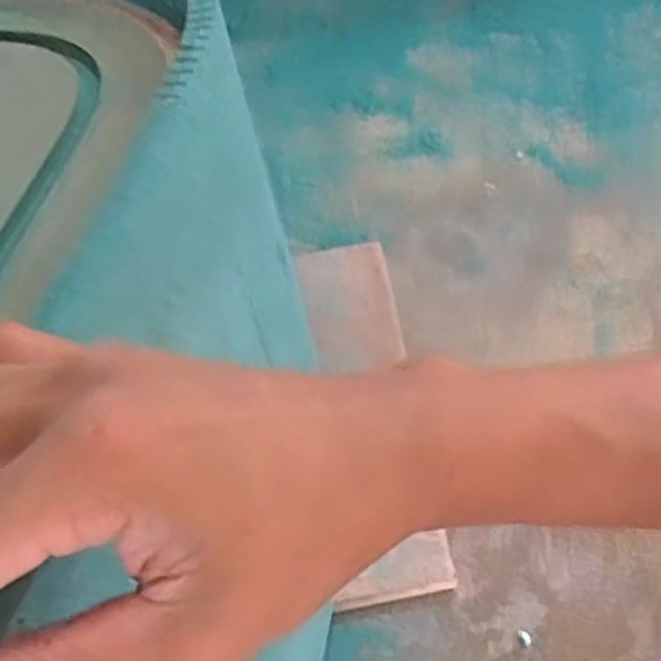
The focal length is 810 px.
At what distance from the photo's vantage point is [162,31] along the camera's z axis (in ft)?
1.347

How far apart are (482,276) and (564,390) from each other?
1.935ft

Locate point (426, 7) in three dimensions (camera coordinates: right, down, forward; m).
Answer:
(0.142, -0.458, 1.162)

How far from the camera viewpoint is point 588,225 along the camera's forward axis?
2.729 feet

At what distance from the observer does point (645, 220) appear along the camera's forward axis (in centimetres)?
81.7

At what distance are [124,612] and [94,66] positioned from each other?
11.53 inches

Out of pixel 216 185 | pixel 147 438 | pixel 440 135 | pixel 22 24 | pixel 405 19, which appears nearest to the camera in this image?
pixel 147 438

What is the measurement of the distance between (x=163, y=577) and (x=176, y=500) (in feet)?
0.078

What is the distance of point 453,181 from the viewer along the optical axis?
91.5 cm

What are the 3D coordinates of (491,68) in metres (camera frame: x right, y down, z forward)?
(0.212, -0.336, 1.038)

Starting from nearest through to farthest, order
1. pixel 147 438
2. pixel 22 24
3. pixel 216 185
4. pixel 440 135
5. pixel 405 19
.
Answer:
pixel 147 438
pixel 216 185
pixel 22 24
pixel 440 135
pixel 405 19

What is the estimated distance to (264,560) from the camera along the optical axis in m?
0.186

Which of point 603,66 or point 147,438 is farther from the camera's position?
point 603,66

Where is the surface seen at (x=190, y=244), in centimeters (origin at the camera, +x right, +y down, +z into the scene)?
(-5.2, -3.3, 32.1)

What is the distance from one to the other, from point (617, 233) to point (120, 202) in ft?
2.152

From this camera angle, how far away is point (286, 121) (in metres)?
1.031

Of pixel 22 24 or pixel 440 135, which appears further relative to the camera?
pixel 440 135

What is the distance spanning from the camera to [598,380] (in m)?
0.238

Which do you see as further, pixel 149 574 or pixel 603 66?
pixel 603 66

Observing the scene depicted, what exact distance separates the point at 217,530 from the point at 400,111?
35.07 inches

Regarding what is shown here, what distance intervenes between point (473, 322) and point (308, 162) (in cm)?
31.5

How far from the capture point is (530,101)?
0.986 m

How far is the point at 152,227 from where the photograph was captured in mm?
292
